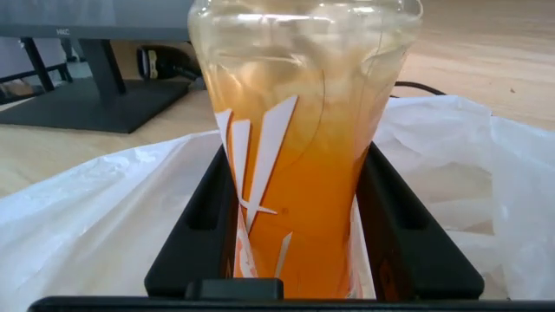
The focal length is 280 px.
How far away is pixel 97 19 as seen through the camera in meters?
0.27

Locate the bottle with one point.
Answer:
(303, 148)

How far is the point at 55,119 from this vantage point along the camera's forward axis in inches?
13.44

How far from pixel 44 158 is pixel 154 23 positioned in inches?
6.79

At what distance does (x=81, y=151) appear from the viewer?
11.63 inches

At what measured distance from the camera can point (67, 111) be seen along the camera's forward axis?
0.36m

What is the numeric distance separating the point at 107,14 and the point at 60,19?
5.6 centimetres

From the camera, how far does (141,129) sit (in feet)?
1.13

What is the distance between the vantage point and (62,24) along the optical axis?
28.1 cm

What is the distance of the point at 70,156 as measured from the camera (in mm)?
286

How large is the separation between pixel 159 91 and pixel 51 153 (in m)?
0.18

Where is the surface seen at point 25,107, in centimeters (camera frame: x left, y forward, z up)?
(32.9, 37.0, 6.5)

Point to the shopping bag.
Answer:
(95, 212)

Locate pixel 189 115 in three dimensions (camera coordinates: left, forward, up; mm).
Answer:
(117, 384, 55)

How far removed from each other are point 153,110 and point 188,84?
9.7 centimetres

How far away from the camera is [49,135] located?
0.32m
